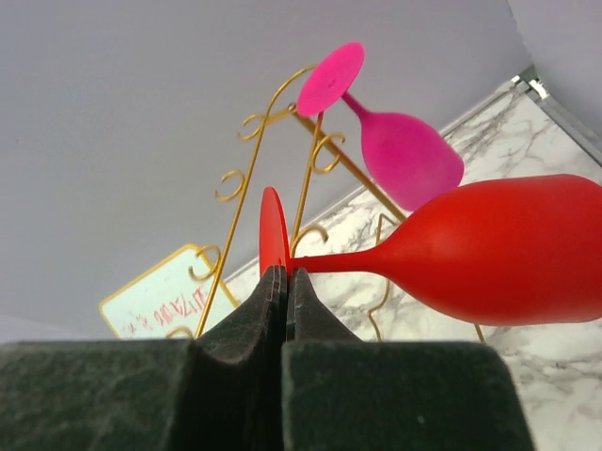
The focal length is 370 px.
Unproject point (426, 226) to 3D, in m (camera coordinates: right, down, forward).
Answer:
(0.059, -0.001, 0.176)

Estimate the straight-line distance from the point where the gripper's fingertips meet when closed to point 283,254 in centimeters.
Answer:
1.0

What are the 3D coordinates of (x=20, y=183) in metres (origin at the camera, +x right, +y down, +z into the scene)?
(-0.460, -0.072, 0.591)

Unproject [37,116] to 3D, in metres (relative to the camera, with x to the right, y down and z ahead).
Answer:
(-0.374, -0.156, 0.510)

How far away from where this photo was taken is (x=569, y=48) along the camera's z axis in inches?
17.56

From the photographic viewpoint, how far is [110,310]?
733 millimetres

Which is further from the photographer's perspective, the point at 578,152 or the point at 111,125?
the point at 111,125

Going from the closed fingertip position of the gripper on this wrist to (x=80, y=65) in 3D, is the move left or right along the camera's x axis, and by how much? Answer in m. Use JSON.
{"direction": "left", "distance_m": 0.283}

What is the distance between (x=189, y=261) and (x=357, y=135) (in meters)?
0.361

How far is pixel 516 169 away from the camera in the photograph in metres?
0.530

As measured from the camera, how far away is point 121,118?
0.539m

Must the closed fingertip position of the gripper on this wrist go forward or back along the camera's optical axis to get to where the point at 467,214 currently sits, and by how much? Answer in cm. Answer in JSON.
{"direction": "forward", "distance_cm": 2.2}

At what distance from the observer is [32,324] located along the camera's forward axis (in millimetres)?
928

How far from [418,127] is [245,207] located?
0.454 metres

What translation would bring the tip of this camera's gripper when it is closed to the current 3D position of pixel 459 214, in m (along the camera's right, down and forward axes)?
(0.079, -0.026, 0.023)

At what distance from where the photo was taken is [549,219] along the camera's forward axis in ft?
0.552

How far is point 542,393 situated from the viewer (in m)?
0.395

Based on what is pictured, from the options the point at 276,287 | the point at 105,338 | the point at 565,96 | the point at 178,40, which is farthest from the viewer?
the point at 105,338

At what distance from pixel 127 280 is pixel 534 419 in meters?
0.812

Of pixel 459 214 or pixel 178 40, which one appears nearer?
pixel 459 214

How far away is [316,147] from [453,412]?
28.2 cm

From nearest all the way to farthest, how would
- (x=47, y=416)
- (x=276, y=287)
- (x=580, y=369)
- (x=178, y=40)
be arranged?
(x=47, y=416), (x=276, y=287), (x=580, y=369), (x=178, y=40)

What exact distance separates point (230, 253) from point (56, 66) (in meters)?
0.488

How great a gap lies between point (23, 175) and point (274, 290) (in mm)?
649

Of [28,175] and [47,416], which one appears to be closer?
[47,416]

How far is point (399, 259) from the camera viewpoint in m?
0.176

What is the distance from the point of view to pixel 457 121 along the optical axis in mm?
645
